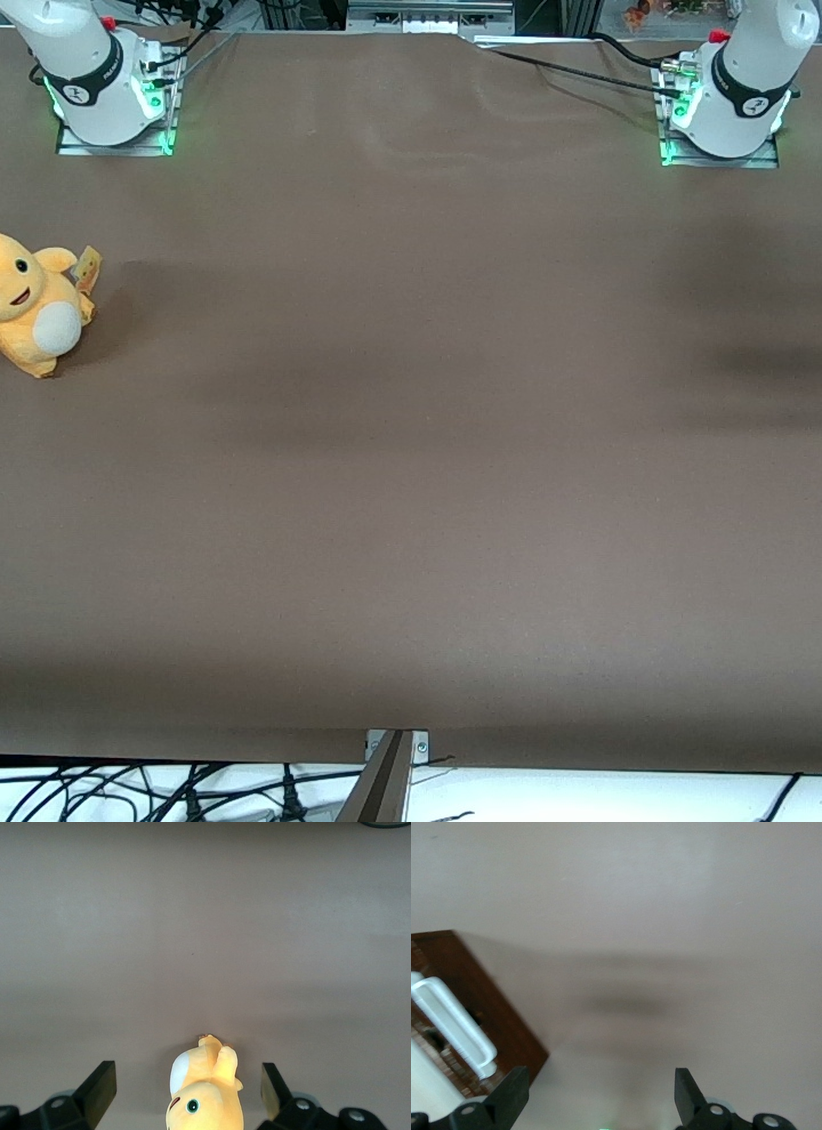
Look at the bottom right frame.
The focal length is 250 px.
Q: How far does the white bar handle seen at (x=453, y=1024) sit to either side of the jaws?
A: 25.2 cm to the left
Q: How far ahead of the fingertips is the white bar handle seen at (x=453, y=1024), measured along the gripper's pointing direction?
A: 23.0 cm
